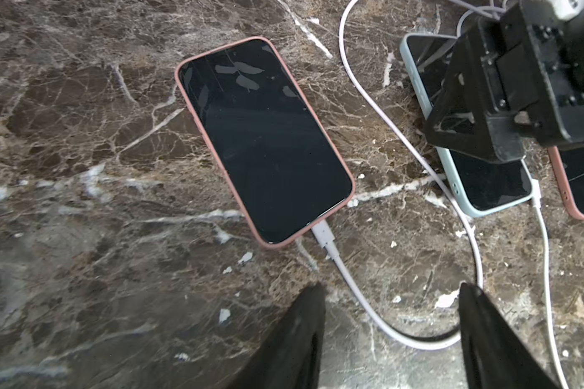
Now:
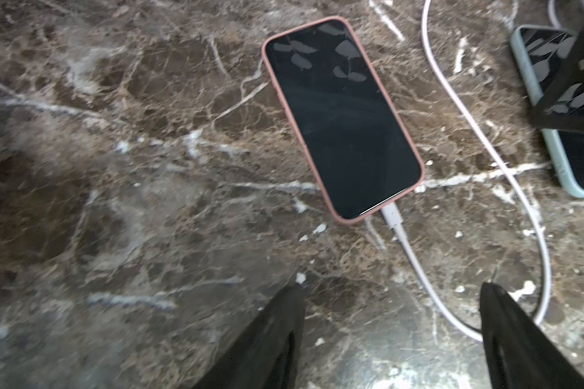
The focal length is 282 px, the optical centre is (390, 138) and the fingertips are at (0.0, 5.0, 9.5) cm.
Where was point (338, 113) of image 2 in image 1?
[263, 134]
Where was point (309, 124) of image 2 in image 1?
[230, 148]
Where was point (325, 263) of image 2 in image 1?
[252, 293]
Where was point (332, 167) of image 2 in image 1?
[256, 190]
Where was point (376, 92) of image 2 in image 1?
[303, 110]
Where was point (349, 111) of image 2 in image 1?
[275, 131]
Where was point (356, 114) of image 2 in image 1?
[282, 133]
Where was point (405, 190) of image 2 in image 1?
[337, 205]
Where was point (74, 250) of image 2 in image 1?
out of view
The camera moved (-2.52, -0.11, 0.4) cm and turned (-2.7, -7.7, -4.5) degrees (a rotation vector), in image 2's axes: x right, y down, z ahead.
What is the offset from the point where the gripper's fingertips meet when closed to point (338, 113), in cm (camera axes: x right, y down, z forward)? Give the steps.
Same point in image 1: (263, 134)
Lens distortion: small
With the camera's turn undone = (263, 134) rotated by (2.7, 7.7, 4.5) degrees = (307, 113)
Disparity in x = 307 - 338 = -31 px
Pixels from centre = 307 - 390 = -83 px
Depth = (focal length * move right - pixels from centre * move ahead) / disparity = (282 * (-2.52) - (-83) * 0.4) / (-31) = (-710.64 - (-33.2)) / (-31) = -677.44 / (-31) = 21.9 cm
Right of the camera ≈ -4.1 cm
Down from the camera ≈ -1.8 cm
From the fingertips = (right, down, depth) - fingertips = (-4.1, -1.8, 21.9) - (0.0, 5.0, 9.5) = (-4.1, -6.8, 12.4) cm
Between the fingers? no
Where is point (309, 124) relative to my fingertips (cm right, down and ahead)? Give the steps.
Same point in image 1: (230, 148)
Lens distortion: small
With the camera's turn undone = (230, 148) rotated by (2.7, 7.7, 4.5) degrees = (277, 124)
Disparity in x = 277 - 309 = -32 px
Pixels from centre = 277 - 390 = -113 px
Depth = (focal length * move right - pixels from centre * move ahead) / disparity = (282 * (-2.52) - (-113) * 0.4) / (-32) = (-710.64 - (-45.2)) / (-32) = -665.44 / (-32) = 20.8 cm
Right of the camera = (x - centre x) * depth / focal length = (309 - 390) * 20.8 / 282 = -6.0 cm
Down from the camera = (y - centre y) * depth / focal length = (124 - 138) * 20.8 / 282 = -1.0 cm
From the fingertips = (right, down, depth) - fingertips = (-6.0, -1.0, 20.8) - (0.0, 5.0, 9.5) = (-6.0, -6.0, 11.3) cm
Between the fingers? no
